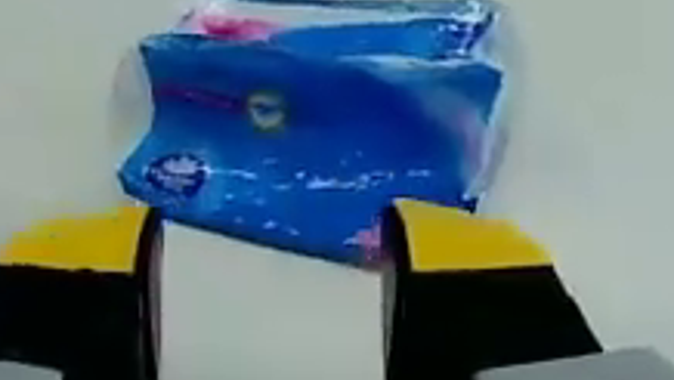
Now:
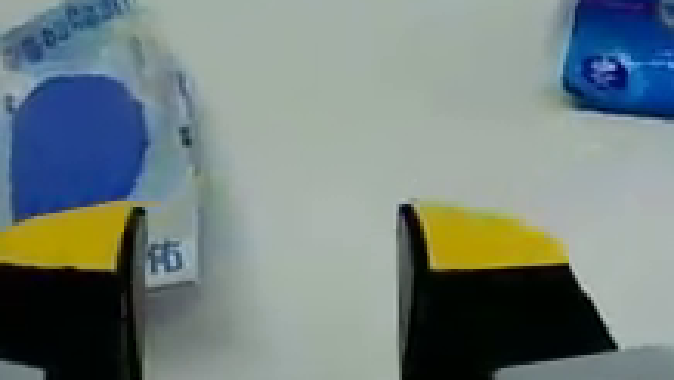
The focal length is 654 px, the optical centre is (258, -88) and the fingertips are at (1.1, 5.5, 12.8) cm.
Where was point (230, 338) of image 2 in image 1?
out of view
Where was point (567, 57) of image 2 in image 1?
[136, 151]
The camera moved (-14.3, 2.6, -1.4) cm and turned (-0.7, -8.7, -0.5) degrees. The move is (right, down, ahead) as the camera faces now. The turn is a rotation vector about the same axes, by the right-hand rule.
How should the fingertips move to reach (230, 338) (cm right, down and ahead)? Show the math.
Match in image 1: out of view, so can't triangulate
Estimated depth ≈ 21.9 cm
Right of the camera ≈ -1.1 cm
Down from the camera ≈ 16.9 cm
From the fingertips = (right, down, depth) − fingertips = (-1.1, 16.9, 21.9) − (1.1, 5.5, 12.8) = (-2.2, 11.4, 9.1) cm
Is that point where the fingertips would close? no
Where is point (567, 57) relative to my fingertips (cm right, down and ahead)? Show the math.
Match in image 1: (136, 151)
Lens distortion: too large to triangulate
Estimated depth ≈ 25.2 cm
Right of the camera ≈ 13.2 cm
Down from the camera ≈ 6.2 cm
From the fingertips = (right, down, depth) − fingertips = (13.2, 6.2, 25.2) − (1.1, 5.5, 12.8) = (12.1, 0.7, 12.4) cm
Is that point where the fingertips would close? no
